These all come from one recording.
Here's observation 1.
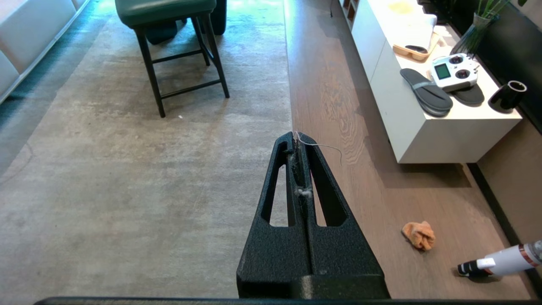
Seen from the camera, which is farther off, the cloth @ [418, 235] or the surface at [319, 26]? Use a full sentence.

Between the surface at [319, 26] and the cloth @ [418, 235], the one that lies farther from the camera is the surface at [319, 26].

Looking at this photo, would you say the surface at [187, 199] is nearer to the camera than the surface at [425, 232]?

no

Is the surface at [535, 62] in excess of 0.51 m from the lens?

yes

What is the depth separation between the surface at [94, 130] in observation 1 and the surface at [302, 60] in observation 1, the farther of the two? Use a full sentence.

The surface at [302, 60] in observation 1 sits deeper in the scene than the surface at [94, 130] in observation 1, by 0.43 m.

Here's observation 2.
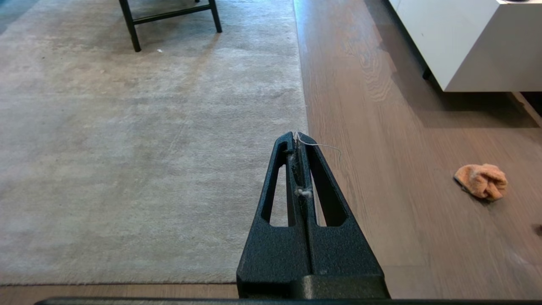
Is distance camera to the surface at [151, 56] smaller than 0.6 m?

no

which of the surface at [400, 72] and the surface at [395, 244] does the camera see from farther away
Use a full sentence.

From the camera's viewpoint, the farther of the surface at [400, 72] and the surface at [395, 244] is the surface at [400, 72].

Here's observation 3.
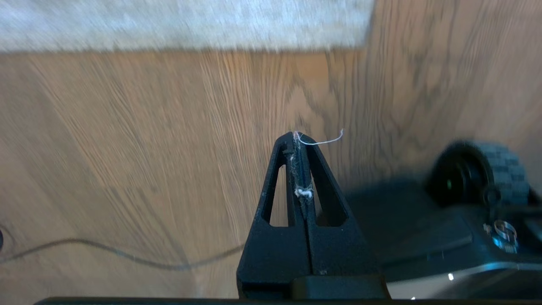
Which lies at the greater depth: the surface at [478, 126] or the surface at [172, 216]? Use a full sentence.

Between the surface at [478, 126] and the surface at [172, 216], the object deeper in the scene is the surface at [172, 216].

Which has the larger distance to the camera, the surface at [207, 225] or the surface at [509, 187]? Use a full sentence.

Checking the surface at [207, 225] against the surface at [509, 187], the farther from the camera turns out to be the surface at [207, 225].

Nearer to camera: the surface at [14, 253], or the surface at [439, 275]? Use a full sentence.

Between the surface at [439, 275] and the surface at [14, 253], the nearer to the camera turns out to be the surface at [439, 275].

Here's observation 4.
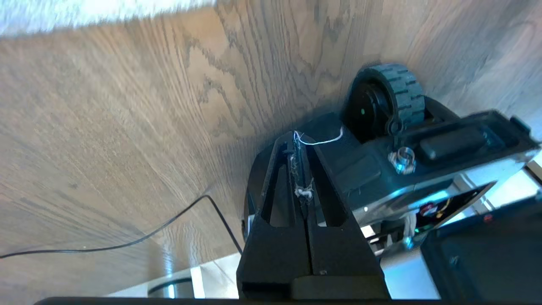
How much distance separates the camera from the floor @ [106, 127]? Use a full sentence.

From where the picture was taken, the floor @ [106, 127] is about 0.43 m away.

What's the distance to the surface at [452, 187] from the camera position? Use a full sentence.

The z-distance from the camera to the surface at [452, 187] is 0.38 m.

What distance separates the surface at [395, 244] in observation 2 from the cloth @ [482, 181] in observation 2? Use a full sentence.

The vector from the surface at [395, 244] in observation 2 to the cloth @ [482, 181] in observation 2 has a length of 0.33 m.

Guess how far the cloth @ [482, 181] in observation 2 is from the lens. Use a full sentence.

From where the picture was taken, the cloth @ [482, 181] in observation 2 is about 0.79 m away.

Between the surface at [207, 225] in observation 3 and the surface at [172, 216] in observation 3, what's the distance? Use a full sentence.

The distance separating the surface at [207, 225] in observation 3 and the surface at [172, 216] in observation 3 is roughly 0.08 m.

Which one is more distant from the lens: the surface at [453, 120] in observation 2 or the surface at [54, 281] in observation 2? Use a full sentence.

Of the surface at [453, 120] in observation 2 and the surface at [54, 281] in observation 2, the one sitting further away is the surface at [453, 120] in observation 2.

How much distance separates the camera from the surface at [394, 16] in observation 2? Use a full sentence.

In camera coordinates, the surface at [394, 16] in observation 2 has a depth of 1.51 m.

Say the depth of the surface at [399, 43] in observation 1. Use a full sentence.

The surface at [399, 43] in observation 1 has a depth from the camera of 1.27 m.

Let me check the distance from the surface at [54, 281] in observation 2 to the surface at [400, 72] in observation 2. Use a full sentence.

From the surface at [54, 281] in observation 2 to the surface at [400, 72] in observation 2 it is 1.41 m.

